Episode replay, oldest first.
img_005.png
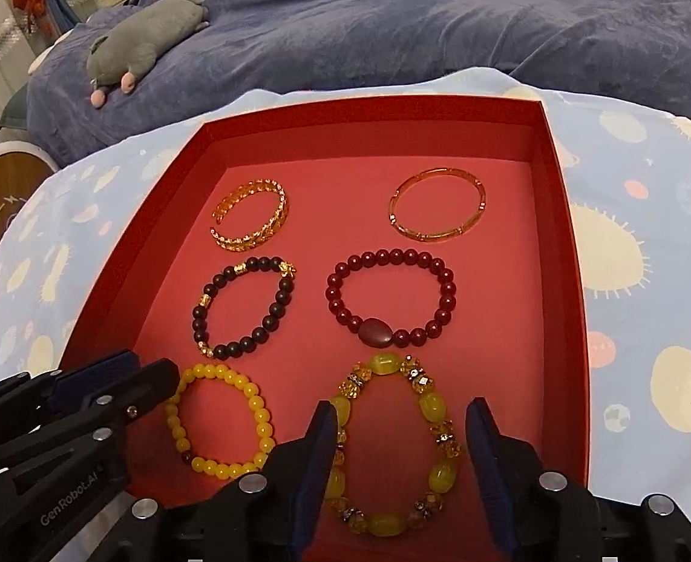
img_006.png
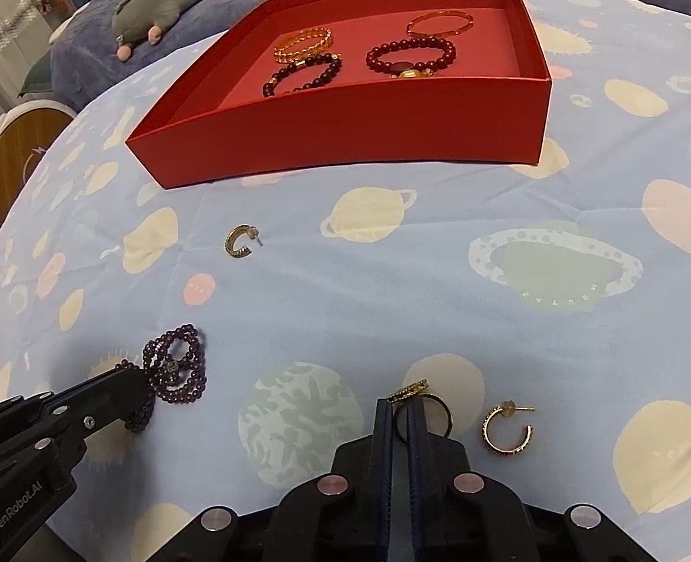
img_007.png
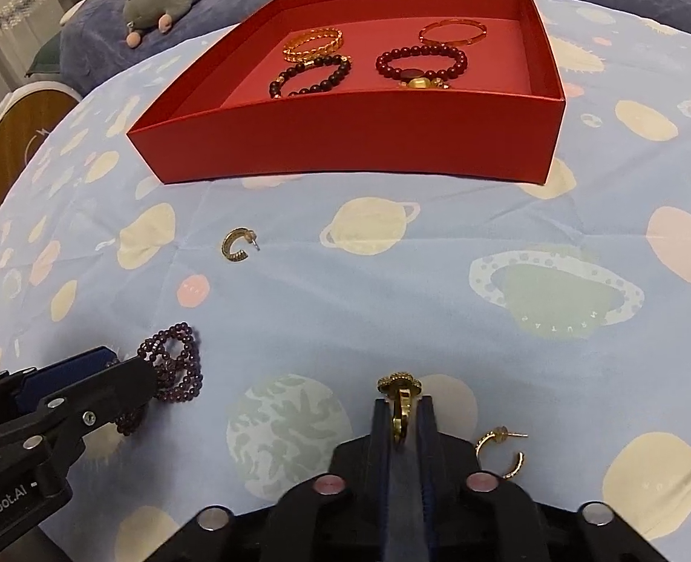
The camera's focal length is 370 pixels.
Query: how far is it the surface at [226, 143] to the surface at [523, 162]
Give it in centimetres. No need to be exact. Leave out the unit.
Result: 15
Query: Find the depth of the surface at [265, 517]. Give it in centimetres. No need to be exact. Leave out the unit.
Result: 7
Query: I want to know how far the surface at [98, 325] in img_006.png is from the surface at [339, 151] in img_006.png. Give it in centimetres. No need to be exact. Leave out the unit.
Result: 18
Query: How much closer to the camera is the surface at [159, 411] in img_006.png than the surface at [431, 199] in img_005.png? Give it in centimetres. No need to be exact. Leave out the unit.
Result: 6
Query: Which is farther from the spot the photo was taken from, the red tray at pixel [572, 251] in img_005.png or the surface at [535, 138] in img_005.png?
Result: surface at [535, 138] in img_005.png
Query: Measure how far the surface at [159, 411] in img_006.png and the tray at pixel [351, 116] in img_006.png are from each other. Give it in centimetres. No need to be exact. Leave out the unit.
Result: 16
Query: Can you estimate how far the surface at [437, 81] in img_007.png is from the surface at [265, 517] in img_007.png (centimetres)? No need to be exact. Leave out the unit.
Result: 24
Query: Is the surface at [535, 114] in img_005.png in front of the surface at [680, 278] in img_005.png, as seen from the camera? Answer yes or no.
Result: no
